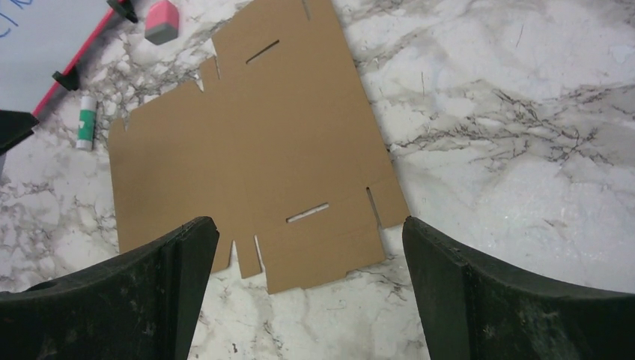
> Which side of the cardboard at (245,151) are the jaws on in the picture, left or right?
right
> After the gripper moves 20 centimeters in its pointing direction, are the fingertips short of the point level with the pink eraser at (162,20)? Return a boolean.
true
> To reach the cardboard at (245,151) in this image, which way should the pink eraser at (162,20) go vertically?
down
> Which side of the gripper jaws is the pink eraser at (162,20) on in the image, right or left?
left
